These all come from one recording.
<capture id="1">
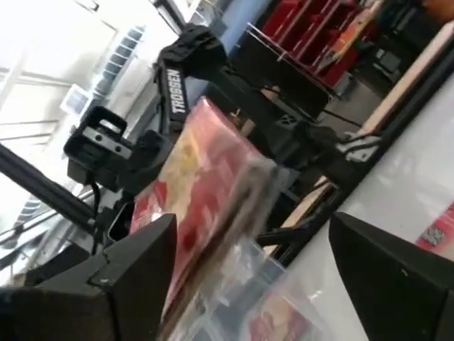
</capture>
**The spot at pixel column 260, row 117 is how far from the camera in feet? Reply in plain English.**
In this image, the depth of the spot at pixel column 260, row 117 is roughly 1.8 ft.

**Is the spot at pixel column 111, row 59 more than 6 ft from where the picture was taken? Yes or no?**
Yes

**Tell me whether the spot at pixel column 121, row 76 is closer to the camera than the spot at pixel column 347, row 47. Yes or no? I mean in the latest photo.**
No

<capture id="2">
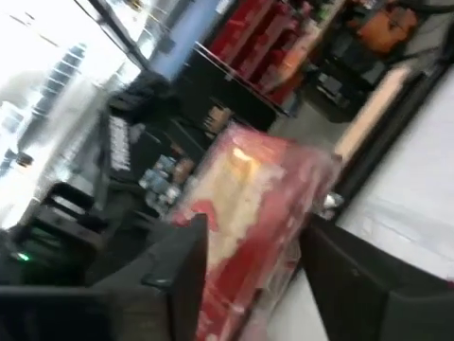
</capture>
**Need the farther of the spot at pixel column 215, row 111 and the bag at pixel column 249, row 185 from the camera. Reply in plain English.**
Between the spot at pixel column 215, row 111 and the bag at pixel column 249, row 185, the object deeper in the scene is the spot at pixel column 215, row 111.

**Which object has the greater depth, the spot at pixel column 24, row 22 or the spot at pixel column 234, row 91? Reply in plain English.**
Of the two, the spot at pixel column 24, row 22 and the spot at pixel column 234, row 91, the farther is the spot at pixel column 234, row 91.

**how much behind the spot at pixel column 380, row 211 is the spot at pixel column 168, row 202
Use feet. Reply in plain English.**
Taking the spot at pixel column 380, row 211 as the reference, the spot at pixel column 168, row 202 is farther away by 7.2 ft.

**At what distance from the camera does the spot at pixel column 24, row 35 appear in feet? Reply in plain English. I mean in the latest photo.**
The spot at pixel column 24, row 35 has a depth from the camera of 9.6 ft.

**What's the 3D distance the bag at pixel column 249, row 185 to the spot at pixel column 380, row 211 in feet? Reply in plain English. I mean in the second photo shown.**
Measured in 3D, the distance from the bag at pixel column 249, row 185 to the spot at pixel column 380, row 211 is 1.2 ft.

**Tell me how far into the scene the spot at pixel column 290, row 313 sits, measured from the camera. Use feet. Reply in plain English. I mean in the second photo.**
The spot at pixel column 290, row 313 appears at a camera distance of 1.5 ft.

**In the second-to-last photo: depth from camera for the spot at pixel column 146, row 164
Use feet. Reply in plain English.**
As far as I can tell, the spot at pixel column 146, row 164 is 0.9 ft from the camera.

